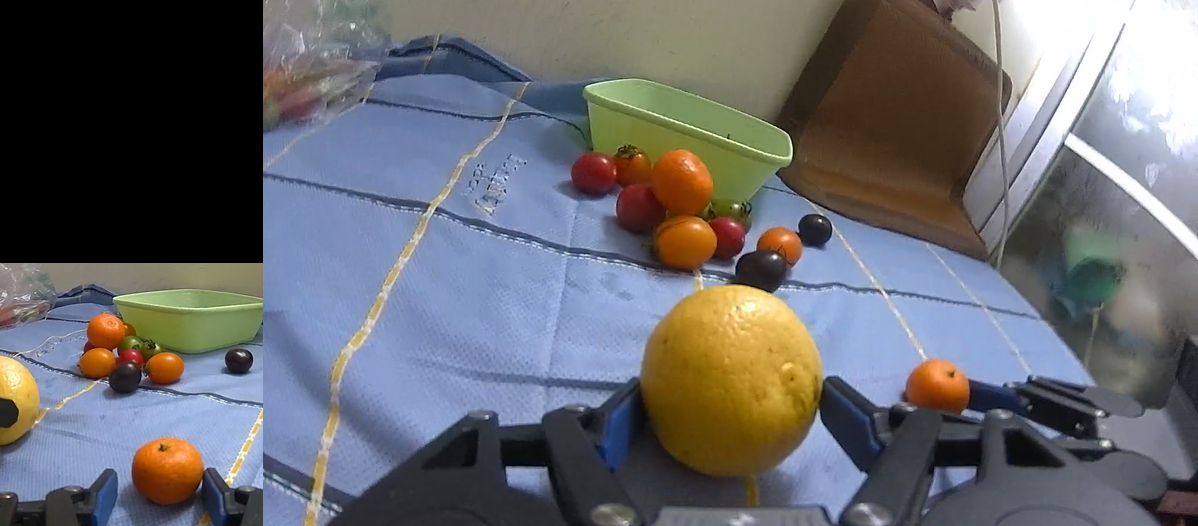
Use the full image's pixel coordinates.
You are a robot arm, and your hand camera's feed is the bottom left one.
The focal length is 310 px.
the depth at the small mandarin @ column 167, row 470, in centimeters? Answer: 12.4 centimeters or so.
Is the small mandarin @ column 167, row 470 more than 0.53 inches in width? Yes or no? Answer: Yes
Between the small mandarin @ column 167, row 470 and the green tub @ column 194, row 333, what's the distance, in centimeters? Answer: Just about 21.5 centimeters.
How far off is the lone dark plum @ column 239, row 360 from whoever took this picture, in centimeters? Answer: 27.5 centimeters from the camera.
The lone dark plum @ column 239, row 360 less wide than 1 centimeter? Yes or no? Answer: No
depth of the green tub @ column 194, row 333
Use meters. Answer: That's 0.310 meters.
